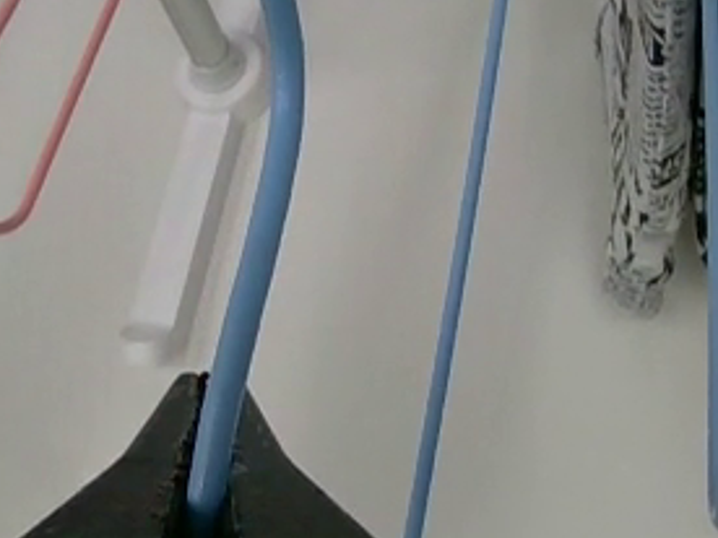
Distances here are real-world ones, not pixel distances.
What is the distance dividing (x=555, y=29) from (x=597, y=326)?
0.588 feet

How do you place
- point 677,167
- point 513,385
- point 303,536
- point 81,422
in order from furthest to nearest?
point 81,422
point 513,385
point 677,167
point 303,536

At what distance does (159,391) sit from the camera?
0.569 metres

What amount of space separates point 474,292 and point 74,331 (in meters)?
0.237

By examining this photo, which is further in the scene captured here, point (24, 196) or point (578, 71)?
point (24, 196)

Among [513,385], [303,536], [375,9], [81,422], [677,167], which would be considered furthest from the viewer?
[375,9]

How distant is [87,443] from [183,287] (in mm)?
105

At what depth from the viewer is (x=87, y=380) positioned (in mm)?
583

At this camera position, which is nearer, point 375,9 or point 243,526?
point 243,526

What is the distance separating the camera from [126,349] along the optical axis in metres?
0.562

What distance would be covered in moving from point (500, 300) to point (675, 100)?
0.225m

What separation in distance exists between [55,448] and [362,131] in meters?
0.256

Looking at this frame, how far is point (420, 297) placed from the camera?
1.820 ft

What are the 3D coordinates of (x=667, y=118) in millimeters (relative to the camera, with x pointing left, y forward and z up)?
(-98, 340, 49)

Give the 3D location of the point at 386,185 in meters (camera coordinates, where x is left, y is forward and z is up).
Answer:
(-0.014, 0.585, 0.047)

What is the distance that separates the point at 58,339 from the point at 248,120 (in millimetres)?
175

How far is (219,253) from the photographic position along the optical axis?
0.590m

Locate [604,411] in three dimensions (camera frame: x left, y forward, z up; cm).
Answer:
(-11.7, 51.1, -6.9)

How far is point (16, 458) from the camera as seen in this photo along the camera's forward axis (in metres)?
0.575

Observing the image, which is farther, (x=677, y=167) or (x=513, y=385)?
(x=513, y=385)

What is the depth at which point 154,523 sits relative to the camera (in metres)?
0.089

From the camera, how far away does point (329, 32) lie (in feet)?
2.082

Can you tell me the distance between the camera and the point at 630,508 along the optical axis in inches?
19.36
